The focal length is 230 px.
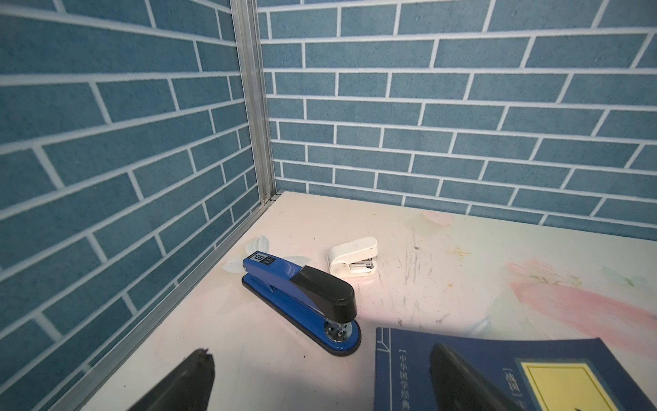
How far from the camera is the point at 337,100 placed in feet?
1.44

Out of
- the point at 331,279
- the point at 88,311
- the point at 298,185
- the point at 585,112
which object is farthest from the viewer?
the point at 298,185

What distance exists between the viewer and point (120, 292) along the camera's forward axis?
27.1cm

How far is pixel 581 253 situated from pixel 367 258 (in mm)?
321

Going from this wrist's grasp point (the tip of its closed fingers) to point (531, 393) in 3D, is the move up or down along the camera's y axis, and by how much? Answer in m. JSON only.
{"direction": "down", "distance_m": 0.041}

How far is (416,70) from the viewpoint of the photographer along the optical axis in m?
0.38

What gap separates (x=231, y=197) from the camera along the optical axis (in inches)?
17.49

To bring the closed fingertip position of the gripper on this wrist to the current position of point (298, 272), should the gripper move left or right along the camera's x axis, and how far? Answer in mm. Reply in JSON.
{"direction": "left", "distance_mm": 23}

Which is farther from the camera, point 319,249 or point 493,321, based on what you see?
point 319,249

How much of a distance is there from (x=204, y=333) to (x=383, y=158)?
0.40 meters

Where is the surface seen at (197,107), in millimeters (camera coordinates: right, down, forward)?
(-184, -156, 343)

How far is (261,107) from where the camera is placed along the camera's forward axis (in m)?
0.47

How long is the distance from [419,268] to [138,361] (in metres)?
0.32

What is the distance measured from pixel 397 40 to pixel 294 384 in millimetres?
460

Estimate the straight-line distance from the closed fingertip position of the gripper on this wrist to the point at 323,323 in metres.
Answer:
0.14

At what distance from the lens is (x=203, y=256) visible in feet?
1.29

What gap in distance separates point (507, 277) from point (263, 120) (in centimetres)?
48.3

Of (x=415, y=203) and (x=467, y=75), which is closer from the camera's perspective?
(x=467, y=75)

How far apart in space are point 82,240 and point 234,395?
0.676 feet

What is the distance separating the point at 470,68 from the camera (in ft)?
1.18

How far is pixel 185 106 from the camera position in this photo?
323 millimetres

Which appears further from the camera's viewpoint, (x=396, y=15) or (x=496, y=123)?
(x=496, y=123)

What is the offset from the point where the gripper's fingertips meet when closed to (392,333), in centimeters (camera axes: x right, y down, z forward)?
(5.4, 3.0, 7.8)

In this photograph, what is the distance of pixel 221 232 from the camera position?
432 millimetres

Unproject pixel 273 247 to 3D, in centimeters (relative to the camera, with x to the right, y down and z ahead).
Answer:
(-7.2, 4.0, 34.8)

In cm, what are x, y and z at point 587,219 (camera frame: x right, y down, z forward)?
(46.2, 0.0, 39.9)

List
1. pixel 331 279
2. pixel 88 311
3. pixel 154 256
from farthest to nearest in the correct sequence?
pixel 154 256 > pixel 88 311 > pixel 331 279
